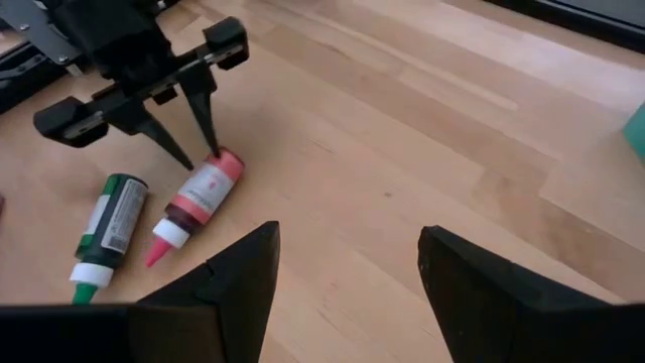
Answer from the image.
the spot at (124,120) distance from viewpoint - 10.5 in.
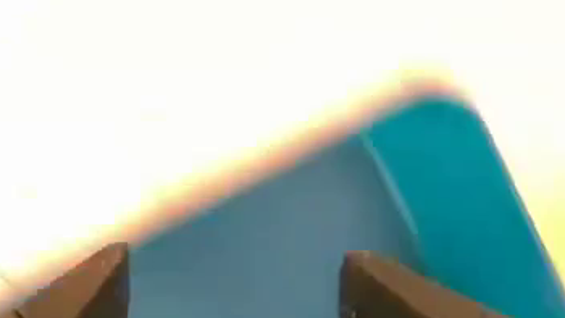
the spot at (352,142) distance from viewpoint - 9.2 in.
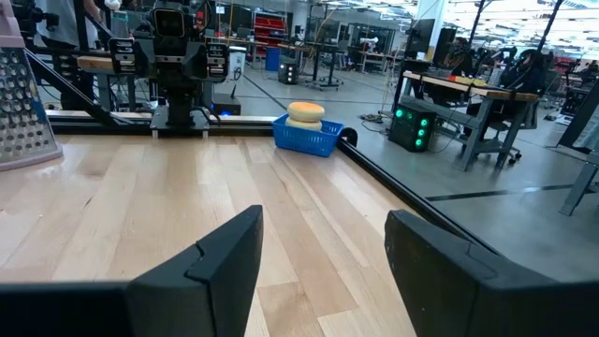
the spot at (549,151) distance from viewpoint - 170.1 in.
